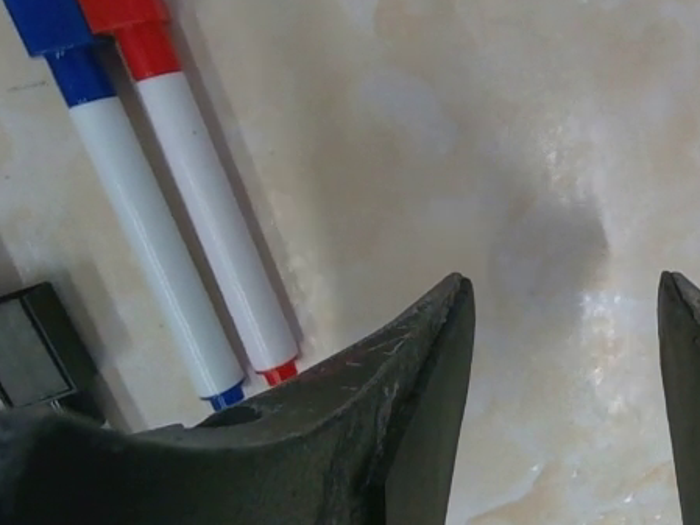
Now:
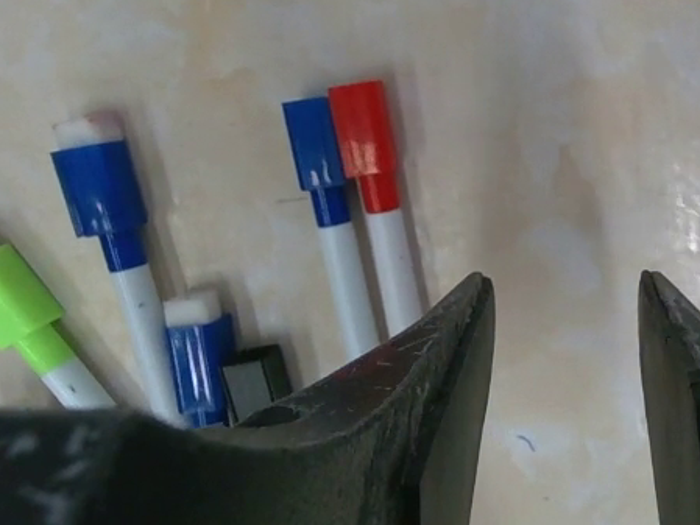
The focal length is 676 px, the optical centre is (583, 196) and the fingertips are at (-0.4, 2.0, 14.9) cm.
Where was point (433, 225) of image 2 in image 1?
[233, 91]
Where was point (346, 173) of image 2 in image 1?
[93, 28]
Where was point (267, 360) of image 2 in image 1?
[29, 299]
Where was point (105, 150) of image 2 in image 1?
out of view
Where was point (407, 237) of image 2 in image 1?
[198, 106]
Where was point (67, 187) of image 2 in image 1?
out of view
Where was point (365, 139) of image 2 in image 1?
out of view
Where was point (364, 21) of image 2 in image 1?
out of view
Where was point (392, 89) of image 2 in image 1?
out of view
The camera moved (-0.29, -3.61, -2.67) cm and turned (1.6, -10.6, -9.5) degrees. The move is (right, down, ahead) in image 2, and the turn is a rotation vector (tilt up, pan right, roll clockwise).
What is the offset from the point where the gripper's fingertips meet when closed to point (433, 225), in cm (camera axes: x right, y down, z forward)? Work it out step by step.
Match in image 1: (233, 91)
Lens distortion: small
With the camera's turn undone = (233, 91) rotated by (-1.6, 10.6, 9.5) degrees = (398, 75)
Parallax in y = 75 - 225 = -150 px
Pixels from centre = 75 - 196 = -121 px
Depth = (focal length × move down - pixels from centre × move ahead) / parallax = (676 × (-3.61) - (-121) × (-2.67)) / (-150) = (-2440.36 - 323.07) / (-150) = -2763.43 / (-150) = 18.4 cm
Right of the camera = (x - centre x) × depth / focal length = (433 - 583) × 18.4 / 676 = -4.1 cm
Down from the camera = (y - centre y) × depth / focal length = (225 - 196) × 18.4 / 676 = 0.8 cm
From the fingertips = (right, down, depth) - fingertips = (-4.1, 0.8, 18.4) - (-0.4, 2.0, 14.9) = (-3.7, -1.2, 3.5) cm
Between the fingers? no
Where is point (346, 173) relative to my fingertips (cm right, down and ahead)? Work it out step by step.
Match in image 1: (93, 28)
Lens distortion: small
With the camera's turn undone = (93, 28) rotated by (-1.6, 10.6, 9.5) degrees = (293, 3)
Parallax in y = 3 - 173 = -170 px
Pixels from centre = 3 - 196 = -193 px
Depth = (focal length × move down - pixels from centre × move ahead) / parallax = (676 × (-3.61) - (-193) × (-2.67)) / (-170) = (-2440.36 - 515.31) / (-170) = -2955.67 / (-170) = 17.4 cm
Right of the camera = (x - centre x) × depth / focal length = (346 - 583) × 17.4 / 676 = -6.1 cm
Down from the camera = (y - centre y) × depth / focal length = (173 - 196) × 17.4 / 676 = -0.6 cm
From the fingertips = (right, down, depth) - fingertips = (-6.1, -0.6, 17.4) - (-0.4, 2.0, 14.9) = (-5.7, -2.6, 2.5) cm
Between the fingers? no
